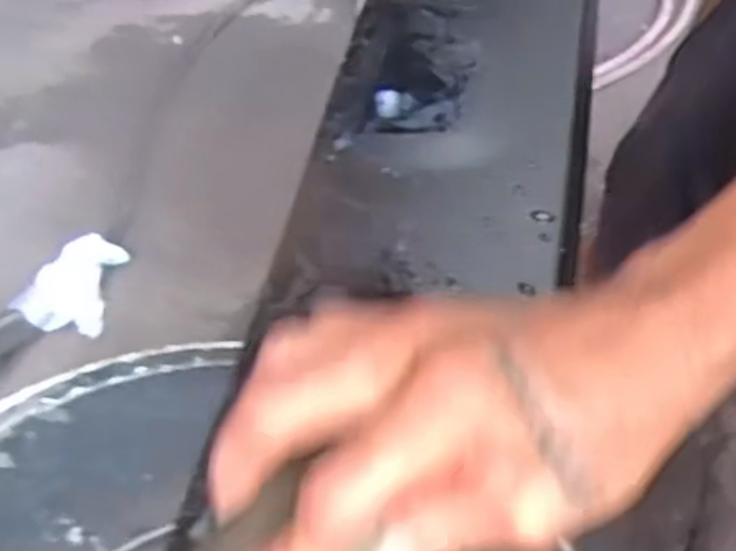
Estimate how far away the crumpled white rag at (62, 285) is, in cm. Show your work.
Endpoints: (100, 234), (45, 332)
True size ≈ 10.2 cm
Size in pixels = sqrt((100 - 45)^2 + (332 - 234)^2) = 112 px
Focal length ≈ 980 px
Distance from the camera = focal length * true size / size in pixels = 980 * 10.2 / 112 = 89.2 cm
